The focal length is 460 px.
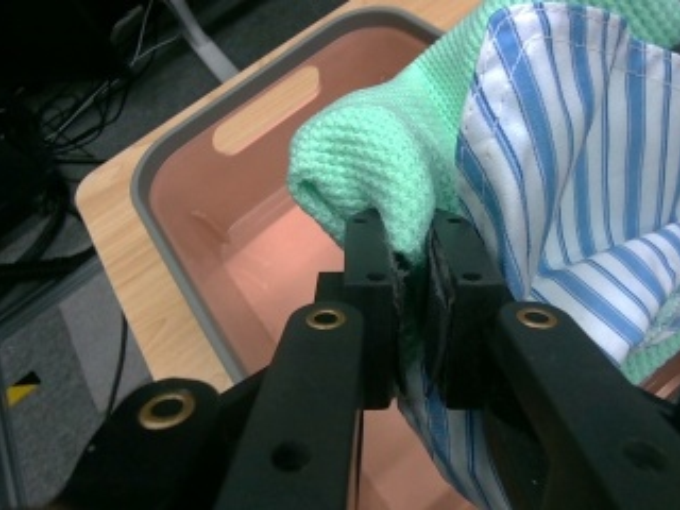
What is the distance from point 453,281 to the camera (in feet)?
0.259

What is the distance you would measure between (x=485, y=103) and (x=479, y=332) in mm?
51

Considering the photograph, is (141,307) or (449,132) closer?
(449,132)

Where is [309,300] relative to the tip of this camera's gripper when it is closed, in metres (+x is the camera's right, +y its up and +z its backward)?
(-0.036, -0.027, -0.184)

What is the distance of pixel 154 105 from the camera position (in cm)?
155.3

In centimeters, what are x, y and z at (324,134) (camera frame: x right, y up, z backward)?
(-0.4, 2.9, -11.3)

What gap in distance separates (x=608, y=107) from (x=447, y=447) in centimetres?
8.6

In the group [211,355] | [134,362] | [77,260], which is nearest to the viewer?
[211,355]

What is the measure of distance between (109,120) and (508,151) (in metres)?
1.729

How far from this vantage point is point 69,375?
3.552ft

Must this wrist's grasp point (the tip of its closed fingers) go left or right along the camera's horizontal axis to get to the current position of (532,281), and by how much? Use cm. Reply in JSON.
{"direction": "right", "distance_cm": 2.7}

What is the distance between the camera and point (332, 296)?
9.1 cm

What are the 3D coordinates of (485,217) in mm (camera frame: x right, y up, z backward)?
(33, 8, -103)

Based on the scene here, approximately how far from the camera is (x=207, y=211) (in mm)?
315

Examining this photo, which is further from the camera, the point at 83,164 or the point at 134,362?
the point at 83,164

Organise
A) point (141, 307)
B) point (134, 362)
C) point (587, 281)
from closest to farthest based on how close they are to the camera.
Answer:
point (587, 281) < point (141, 307) < point (134, 362)

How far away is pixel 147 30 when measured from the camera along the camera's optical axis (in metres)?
1.725

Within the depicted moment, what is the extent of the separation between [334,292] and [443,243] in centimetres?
2.4

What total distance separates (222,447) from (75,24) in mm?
1586

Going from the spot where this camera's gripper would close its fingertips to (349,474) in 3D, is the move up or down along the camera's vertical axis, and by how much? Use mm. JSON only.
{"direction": "down", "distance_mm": 21}

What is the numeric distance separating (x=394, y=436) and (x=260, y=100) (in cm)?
21.6

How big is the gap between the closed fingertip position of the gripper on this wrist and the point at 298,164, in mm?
38

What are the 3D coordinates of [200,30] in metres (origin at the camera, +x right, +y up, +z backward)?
(-0.462, 0.749, -1.566)

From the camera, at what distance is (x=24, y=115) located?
157.3 cm

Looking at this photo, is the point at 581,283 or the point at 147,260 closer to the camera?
the point at 581,283

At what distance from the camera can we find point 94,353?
1.091 m

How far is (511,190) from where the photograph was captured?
9.7cm
